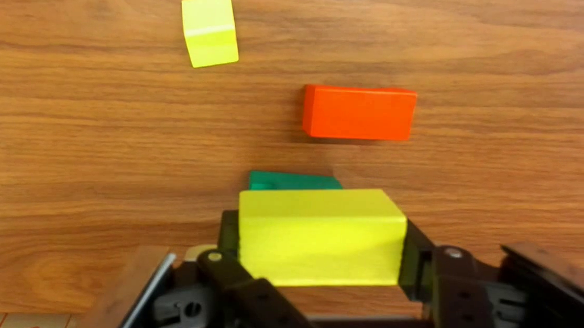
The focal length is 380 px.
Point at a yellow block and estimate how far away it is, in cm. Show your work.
Location: (322, 236)
Edges: (239, 238), (403, 236)
Span in pixels = sqrt((403 - 239)^2 + (238 - 236)^2) = 164 px
Actual span: about 6.1 cm
Depth = focal length * actual span / span in pixels = 380 * 6.1 / 164 = 14.1 cm
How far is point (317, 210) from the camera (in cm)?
14.5
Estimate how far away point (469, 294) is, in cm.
9.6
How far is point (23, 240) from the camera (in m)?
0.28
